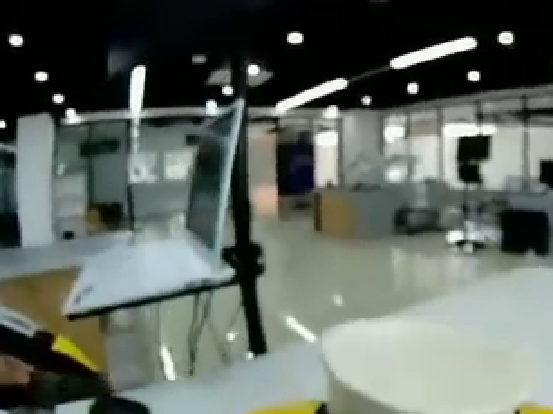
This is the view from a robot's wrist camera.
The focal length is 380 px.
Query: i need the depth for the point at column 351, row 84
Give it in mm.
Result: 5992 mm
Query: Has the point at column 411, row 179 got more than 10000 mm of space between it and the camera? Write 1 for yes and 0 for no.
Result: 0
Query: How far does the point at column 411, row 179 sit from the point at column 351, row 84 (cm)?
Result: 188.2 cm
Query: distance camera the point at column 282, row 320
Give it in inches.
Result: 113.6 in
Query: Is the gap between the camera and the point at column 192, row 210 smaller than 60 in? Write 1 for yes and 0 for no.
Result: 1
